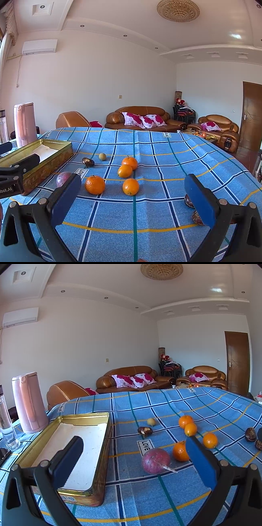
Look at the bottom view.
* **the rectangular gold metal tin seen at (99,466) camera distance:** 17 centimetres.
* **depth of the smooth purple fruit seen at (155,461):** 18 centimetres.
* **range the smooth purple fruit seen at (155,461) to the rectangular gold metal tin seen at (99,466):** 9 centimetres.
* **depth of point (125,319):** 325 centimetres.
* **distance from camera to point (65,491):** 11 centimetres.
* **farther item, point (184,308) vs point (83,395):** Point (184,308).
